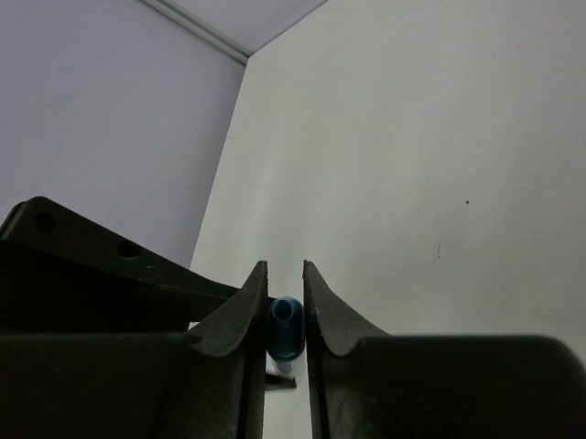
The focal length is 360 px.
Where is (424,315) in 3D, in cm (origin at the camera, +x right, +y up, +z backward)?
(10.9, -7.8, -29.2)

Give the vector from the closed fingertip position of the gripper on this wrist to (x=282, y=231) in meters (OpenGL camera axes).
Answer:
(-0.010, 0.005, -0.340)

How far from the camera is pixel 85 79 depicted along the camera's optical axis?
648mm

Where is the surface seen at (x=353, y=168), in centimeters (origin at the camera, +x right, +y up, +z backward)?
(7.2, 6.0, -41.3)

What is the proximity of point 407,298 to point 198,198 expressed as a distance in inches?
22.63

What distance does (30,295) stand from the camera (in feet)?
0.459

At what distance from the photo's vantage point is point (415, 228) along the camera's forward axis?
324mm

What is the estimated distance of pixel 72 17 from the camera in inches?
24.98

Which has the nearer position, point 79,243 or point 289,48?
point 79,243

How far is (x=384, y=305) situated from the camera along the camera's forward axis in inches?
12.80

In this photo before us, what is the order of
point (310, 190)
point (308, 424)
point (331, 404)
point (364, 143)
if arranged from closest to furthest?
point (331, 404) < point (308, 424) < point (364, 143) < point (310, 190)

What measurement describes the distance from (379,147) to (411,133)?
0.040m

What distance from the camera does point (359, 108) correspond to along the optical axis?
43.7 cm

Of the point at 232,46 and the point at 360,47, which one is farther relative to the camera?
the point at 232,46

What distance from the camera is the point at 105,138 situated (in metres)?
0.671

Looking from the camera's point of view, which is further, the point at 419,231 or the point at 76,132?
the point at 76,132

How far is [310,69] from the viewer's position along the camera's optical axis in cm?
56.1

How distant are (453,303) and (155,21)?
29.92 inches

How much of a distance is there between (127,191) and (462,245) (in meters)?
0.619

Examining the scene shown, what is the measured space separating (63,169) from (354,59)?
528 millimetres

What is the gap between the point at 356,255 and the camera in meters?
0.369

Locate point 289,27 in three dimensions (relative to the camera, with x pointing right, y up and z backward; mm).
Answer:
(-3, 385, -711)

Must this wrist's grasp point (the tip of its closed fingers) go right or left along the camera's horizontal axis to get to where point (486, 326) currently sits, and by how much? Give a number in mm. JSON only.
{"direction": "right", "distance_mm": 141}

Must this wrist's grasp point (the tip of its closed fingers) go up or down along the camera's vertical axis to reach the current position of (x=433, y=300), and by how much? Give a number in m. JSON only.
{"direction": "down", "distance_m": 0.044}

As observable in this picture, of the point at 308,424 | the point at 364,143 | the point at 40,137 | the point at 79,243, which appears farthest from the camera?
the point at 40,137

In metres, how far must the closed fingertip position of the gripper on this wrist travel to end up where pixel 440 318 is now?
0.186

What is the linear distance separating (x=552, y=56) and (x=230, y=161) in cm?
53.6
